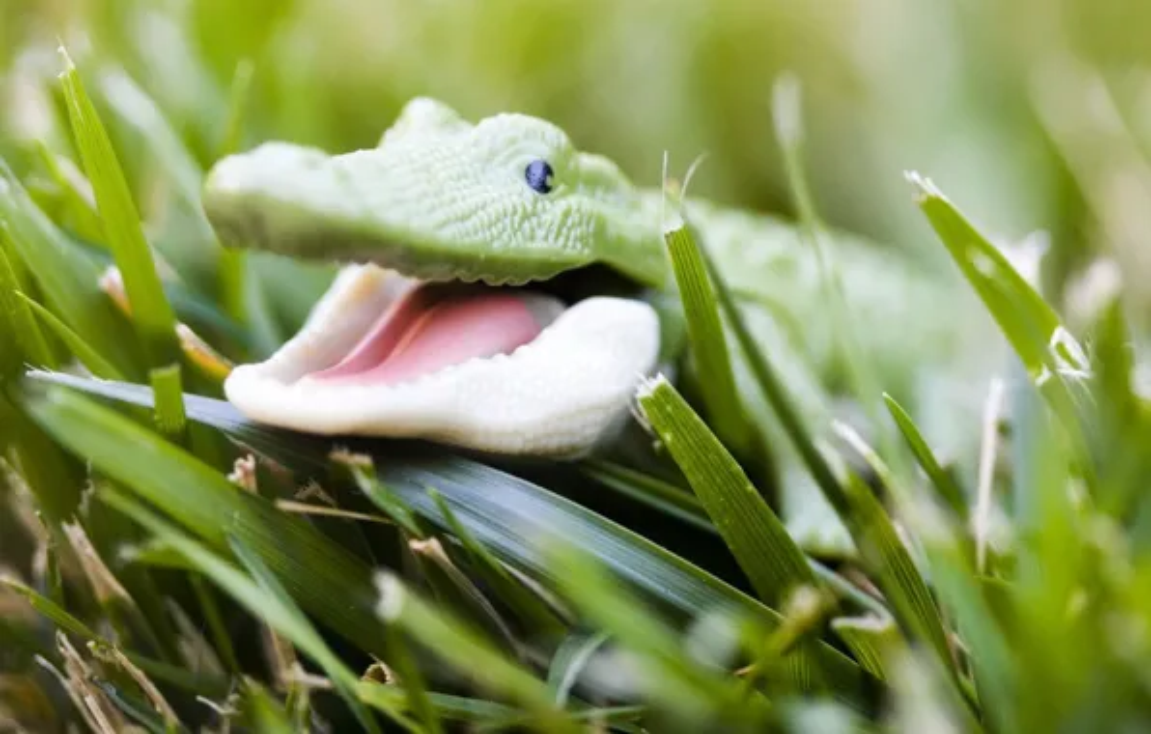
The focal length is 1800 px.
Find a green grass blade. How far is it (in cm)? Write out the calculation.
Position in the image: (493, 512)
Edge pixels: (35, 373), (858, 669)
Size in pixels = √((858 - 35)² + (669 - 373)²) = 875 px
Real size ≈ 8.0 cm
Distance = focal length · real size / size in pixels = 1800 · 8.0 / 875 = 16.5 cm
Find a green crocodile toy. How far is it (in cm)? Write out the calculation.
Position in the image: (499, 313)
Edge pixels: (221, 238), (991, 342)
Size in pixels = √((991 - 221)² + (342 - 238)²) = 777 px
Real size ≈ 8.0 cm
Distance = focal length · real size / size in pixels = 1800 · 8.0 / 777 = 18.5 cm
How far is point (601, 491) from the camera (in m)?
0.183
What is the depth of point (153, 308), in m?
0.187
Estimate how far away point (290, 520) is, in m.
0.169
